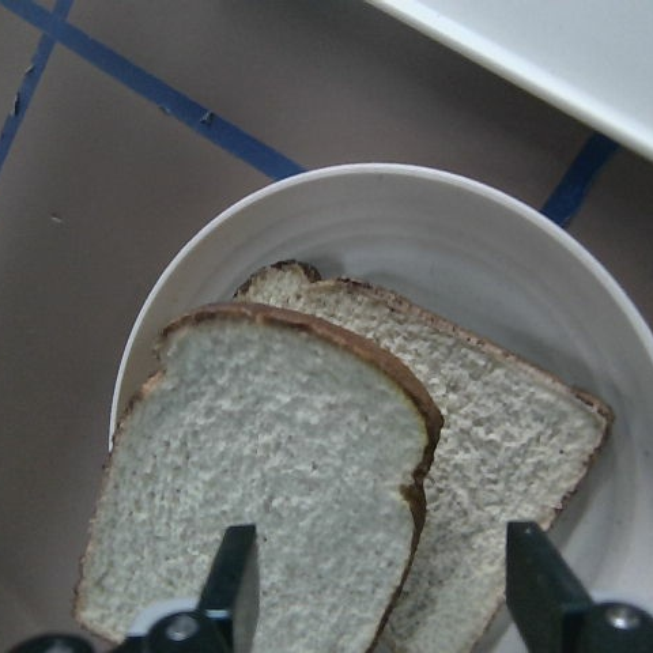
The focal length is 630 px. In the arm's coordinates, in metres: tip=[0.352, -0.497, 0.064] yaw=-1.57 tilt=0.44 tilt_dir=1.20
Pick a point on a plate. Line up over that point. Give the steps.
Plate: pixel (437, 237)
Going straight down, the gripper lands at: (411, 533)
Offset right in the image ≈ 0.005 m
Offset up in the image ≈ 0.090 m
Image right, in the arm's axes = (cos(yaw), sin(yaw)) = (cos(-1.57), sin(-1.57)) = (0.001, -1.000)
Image up, in the arm's axes = (-sin(yaw), cos(yaw)) = (1.000, 0.001)
Move = offset right · image right + offset up · image up = 0.005 · (0.001, -1.000) + 0.090 · (1.000, 0.001) = (0.090, -0.005) m
Target = tip + move = (0.352, -0.497) + (0.090, -0.005) = (0.442, -0.502) m
Length of the move = √(0.090² + (-0.005)²) = 0.090 m
Lined up before moving (within 0.02 m)? 0.090 ≥ 0.02, so no
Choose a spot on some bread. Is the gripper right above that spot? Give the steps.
Bread: pixel (278, 422)
Going straight down, the gripper lands at: (411, 533)
Offset right in the image ≈ -0.036 m
Offset up in the image ≈ 0.033 m
Image right, in the arm's axes = (cos(yaw), sin(yaw)) = (cos(-1.57), sin(-1.57)) = (0.001, -1.000)
Image up, in the arm's axes = (-sin(yaw), cos(yaw)) = (1.000, 0.001)
Move = offset right · image right + offset up · image up = -0.036 · (0.001, -1.000) + 0.033 · (1.000, 0.001) = (0.033, 0.036) m
Target = tip + move = (0.352, -0.497) + (0.033, 0.036) = (0.385, -0.461) m
Length of the move = √(0.033² + 0.036²) = 0.049 m
Lined up (within 0.02 m)? 0.049 ≥ 0.02, so no
